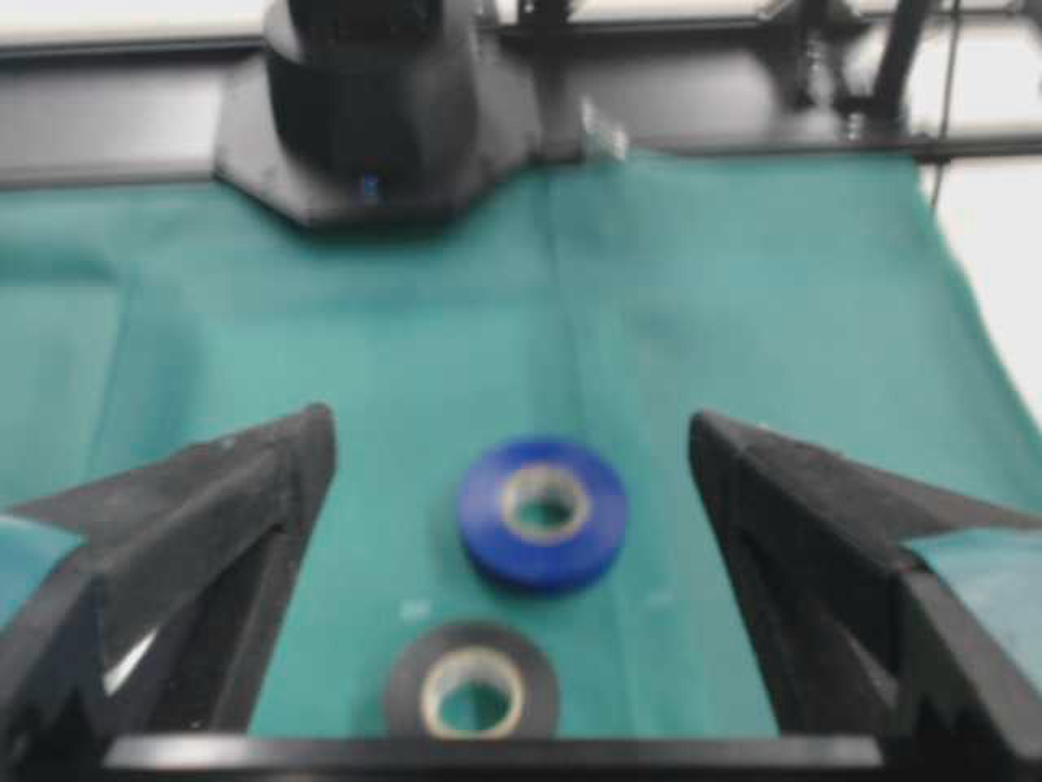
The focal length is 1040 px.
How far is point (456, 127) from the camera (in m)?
0.63
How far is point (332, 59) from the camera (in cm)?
57.5
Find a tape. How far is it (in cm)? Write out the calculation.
Position in the image: (547, 473)
Edge pixels: (458, 516), (626, 516)
Span in pixels = 626 − 458 = 168 px
Real span ≈ 7.2 cm
Distance from the camera = focal length × real span ÷ span in pixels = 1040 × 7.2 ÷ 168 = 44.6 cm
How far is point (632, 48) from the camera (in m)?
0.75
